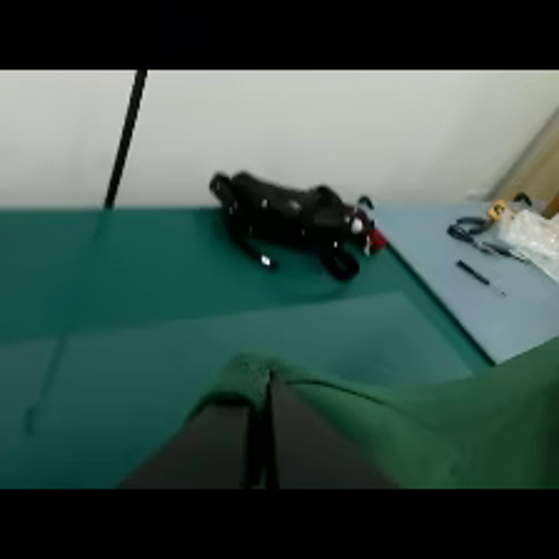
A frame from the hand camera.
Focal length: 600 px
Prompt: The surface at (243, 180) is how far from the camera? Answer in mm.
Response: 1191 millimetres.

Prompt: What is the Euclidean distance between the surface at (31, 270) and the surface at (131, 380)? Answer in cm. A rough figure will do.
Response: 25 centimetres.

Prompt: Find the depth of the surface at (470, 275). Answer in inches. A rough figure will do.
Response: 56 inches.

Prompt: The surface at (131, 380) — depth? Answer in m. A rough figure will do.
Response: 0.82 metres.

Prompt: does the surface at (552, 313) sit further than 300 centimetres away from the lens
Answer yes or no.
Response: No.

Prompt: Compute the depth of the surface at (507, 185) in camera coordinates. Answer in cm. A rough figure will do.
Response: 221 centimetres.

